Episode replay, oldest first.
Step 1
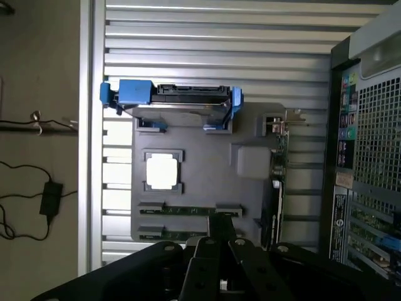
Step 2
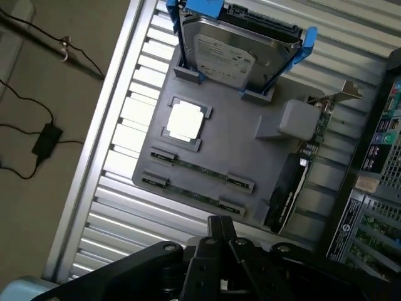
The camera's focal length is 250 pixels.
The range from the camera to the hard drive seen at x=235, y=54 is twenty-three centimetres.
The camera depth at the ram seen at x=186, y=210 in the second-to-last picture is thirty-six centimetres.
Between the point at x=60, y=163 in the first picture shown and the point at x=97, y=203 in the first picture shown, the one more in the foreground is the point at x=97, y=203 in the first picture shown.
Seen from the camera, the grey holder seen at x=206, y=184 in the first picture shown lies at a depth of thirty-six centimetres.
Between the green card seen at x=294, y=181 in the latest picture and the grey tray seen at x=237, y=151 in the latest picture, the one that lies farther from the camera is the grey tray.
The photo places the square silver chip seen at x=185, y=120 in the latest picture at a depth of thirty-three centimetres.
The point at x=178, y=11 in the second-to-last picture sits thirty-six centimetres from the camera.
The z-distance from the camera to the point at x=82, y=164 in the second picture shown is thirty-five centimetres.
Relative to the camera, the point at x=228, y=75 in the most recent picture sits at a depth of twenty-nine centimetres.
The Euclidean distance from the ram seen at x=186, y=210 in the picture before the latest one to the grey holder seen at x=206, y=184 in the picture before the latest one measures five centimetres.
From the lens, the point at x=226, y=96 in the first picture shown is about twenty centimetres away.
